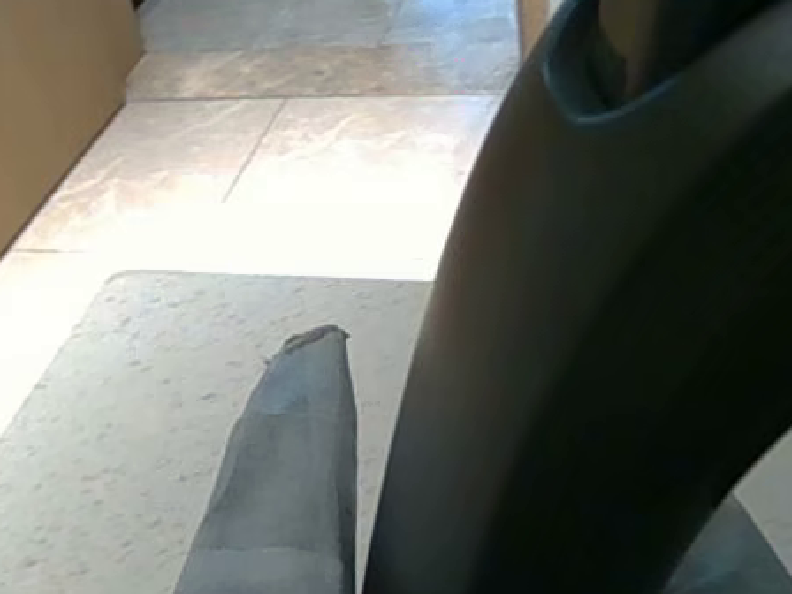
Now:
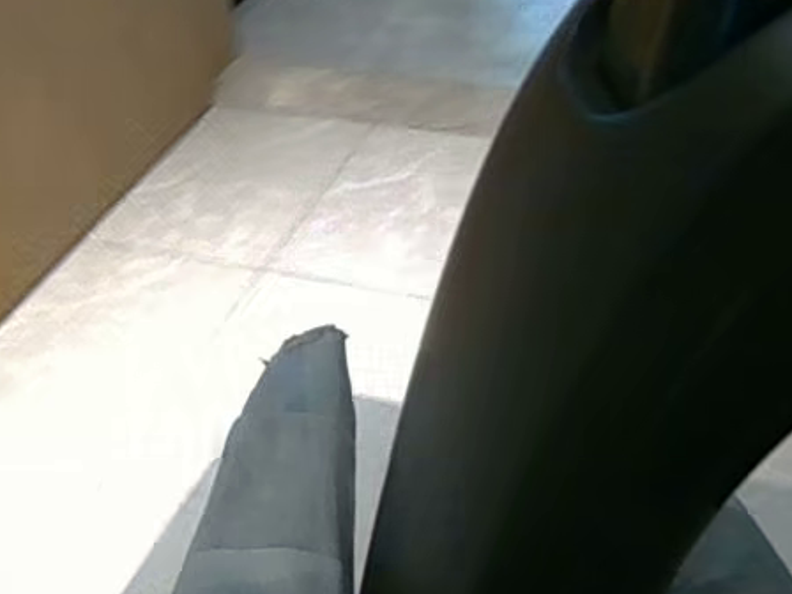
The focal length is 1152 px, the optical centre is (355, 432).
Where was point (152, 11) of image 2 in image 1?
[48, 15]
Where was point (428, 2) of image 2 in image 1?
out of view
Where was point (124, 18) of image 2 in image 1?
[19, 24]
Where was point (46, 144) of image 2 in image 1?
out of view
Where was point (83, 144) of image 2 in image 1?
out of view
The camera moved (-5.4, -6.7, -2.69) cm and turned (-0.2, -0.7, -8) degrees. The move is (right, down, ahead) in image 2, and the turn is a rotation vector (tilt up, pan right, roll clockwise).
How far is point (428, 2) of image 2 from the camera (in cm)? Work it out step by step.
In image 1: out of view, so can't triangulate
Depth by eye ~ 300.3 cm
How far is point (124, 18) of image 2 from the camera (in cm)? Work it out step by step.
In image 1: (19, 24)
Lens distortion: small
Without the rotation = (19, 24) rotated by (0.2, 0.7, 8) degrees = (94, -21)
Shift in y = -21 - 18 = -39 px
Pixels from centre = -21 - 432 = -453 px
Depth = (focal length * move down - pixels from centre * move ahead) / shift = (1152 * (-6.7) - (-453) * (-2.69)) / (-39) = (-7718.4 - 1218.57) / (-39) = -8936.97 / (-39) = 229.2 cm
